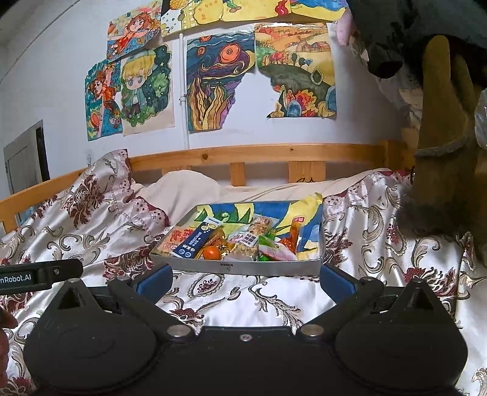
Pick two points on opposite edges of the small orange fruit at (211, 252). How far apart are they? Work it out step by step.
Actual span ≈ 3.6 cm
Endpoints: (201, 252), (220, 252)
Span in the image = 220 - 201 = 19 px
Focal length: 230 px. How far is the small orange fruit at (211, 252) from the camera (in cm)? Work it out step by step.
Distance = focal length × actual span / span in the image = 230 × 3.6 / 19 = 43.6 cm
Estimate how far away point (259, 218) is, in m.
0.490
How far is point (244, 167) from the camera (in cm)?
73.8
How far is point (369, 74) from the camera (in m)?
0.592
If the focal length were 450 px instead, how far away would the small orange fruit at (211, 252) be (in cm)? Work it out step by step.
Distance = focal length × actual span / span in the image = 450 × 3.6 / 19 = 85.3 cm
